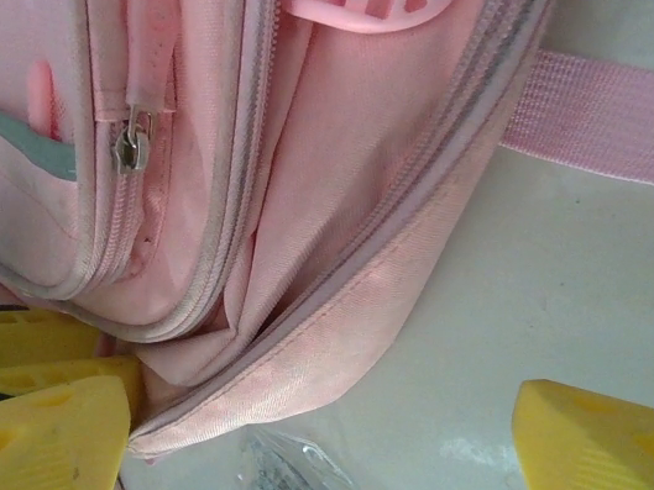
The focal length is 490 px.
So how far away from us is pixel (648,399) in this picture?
The camera is 12.2 centimetres from pixel (648,399).
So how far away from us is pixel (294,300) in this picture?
The camera is 13.9 centimetres from pixel (294,300).
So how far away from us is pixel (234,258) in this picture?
The camera is 14.1 centimetres from pixel (234,258).
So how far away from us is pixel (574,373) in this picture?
The camera is 13.2 centimetres from pixel (574,373).
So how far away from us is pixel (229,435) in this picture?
The camera is 24.9 centimetres from pixel (229,435).
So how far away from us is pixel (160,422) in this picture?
The camera is 17.6 centimetres from pixel (160,422).
